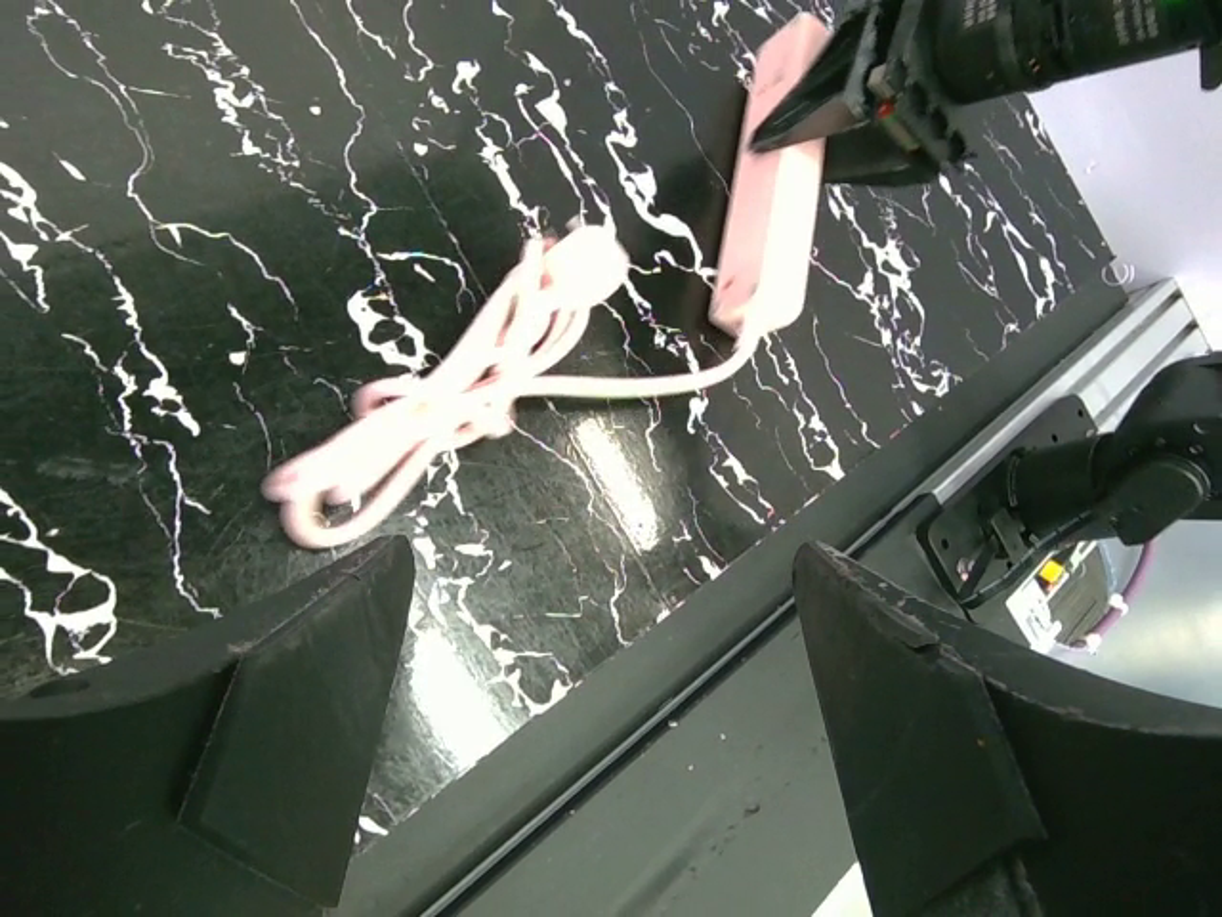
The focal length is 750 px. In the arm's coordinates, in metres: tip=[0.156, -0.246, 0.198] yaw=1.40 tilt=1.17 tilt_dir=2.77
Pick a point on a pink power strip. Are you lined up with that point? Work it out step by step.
Pink power strip: pixel (774, 191)
Going straight down, the gripper lands at: (415, 614)
Error right in the image: about 0.156 m
Error up in the image: about 0.220 m
Image right, in the arm's axes = (cos(yaw), sin(yaw)) = (cos(1.40), sin(1.40)) = (0.170, 0.985)
Image up, in the arm's axes = (-sin(yaw), cos(yaw)) = (-0.985, 0.170)
Move = error right * image right + error up * image up = 0.156 * (0.170, 0.985) + 0.220 * (-0.985, 0.170) = (-0.190, 0.191) m
Target = tip + move = (0.156, -0.246) + (-0.190, 0.191) = (-0.034, -0.055) m
Distance to move = sqrt((-0.190)^2 + 0.191^2) = 0.269 m
Lined up (within 0.02 m)? 0.269 >= 0.02, so no
